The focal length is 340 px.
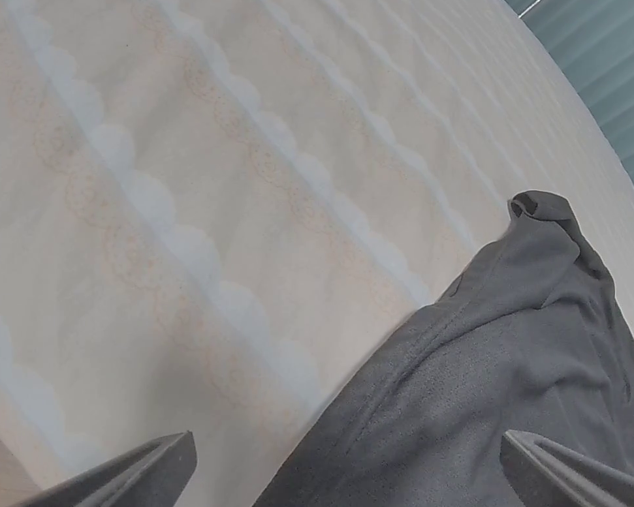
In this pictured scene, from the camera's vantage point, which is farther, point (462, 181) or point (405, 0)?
point (405, 0)

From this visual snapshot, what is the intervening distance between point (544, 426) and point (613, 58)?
1595 mm

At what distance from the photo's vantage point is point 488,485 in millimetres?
131

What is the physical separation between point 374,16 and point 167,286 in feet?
0.998

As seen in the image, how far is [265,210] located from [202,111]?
0.058 m

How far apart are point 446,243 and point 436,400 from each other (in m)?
0.099

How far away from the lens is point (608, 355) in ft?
0.846

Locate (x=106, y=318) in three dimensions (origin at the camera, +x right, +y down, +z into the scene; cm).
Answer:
(-7.1, 2.1, 10.3)

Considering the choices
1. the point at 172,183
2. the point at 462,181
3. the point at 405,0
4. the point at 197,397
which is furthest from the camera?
the point at 405,0

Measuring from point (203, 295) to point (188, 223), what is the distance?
2.9 centimetres

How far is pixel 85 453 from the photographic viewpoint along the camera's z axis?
0.086 m

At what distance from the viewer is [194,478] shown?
0.317 feet

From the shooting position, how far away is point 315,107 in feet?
0.623

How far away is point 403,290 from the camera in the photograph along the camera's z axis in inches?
6.62

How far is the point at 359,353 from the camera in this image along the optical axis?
0.143 metres

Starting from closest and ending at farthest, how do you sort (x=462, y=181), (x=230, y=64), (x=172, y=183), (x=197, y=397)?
(x=197, y=397), (x=172, y=183), (x=230, y=64), (x=462, y=181)

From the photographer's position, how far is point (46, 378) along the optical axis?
3.46 inches

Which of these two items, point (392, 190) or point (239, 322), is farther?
point (392, 190)

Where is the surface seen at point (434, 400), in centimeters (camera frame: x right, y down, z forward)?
(5.3, 6.7, 14.0)

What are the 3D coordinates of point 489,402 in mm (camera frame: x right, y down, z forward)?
(89, 77, 152)

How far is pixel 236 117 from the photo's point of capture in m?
0.160

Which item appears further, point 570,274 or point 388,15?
point 388,15
